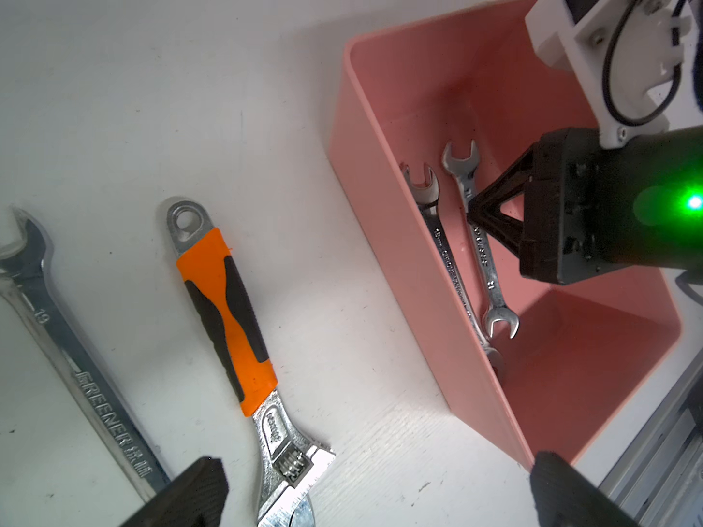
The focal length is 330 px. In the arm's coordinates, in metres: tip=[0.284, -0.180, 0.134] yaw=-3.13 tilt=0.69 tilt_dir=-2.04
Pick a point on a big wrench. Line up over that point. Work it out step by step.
Big wrench: pixel (7, 270)
Going straight down, the gripper lands at: (313, 395)
Gap right in the image ≈ -0.152 m
Gap up in the image ≈ 0.066 m
Image right, in the arm's axes = (cos(yaw), sin(yaw)) = (cos(-3.13), sin(-3.13)) = (-1.000, -0.012)
Image up, in the arm's axes = (-sin(yaw), cos(yaw)) = (0.012, -1.000)
Move = gap right × image right + gap up × image up = -0.152 × (-1.000, -0.012) + 0.066 × (0.012, -1.000) = (0.153, -0.064) m
Goal = tip + move = (0.284, -0.180) + (0.153, -0.064) = (0.437, -0.244) m
Length of the move = √(0.153² + (-0.064)²) = 0.166 m
Lined up to begin with (within 0.02 m)? 0.166 ≥ 0.02, so no
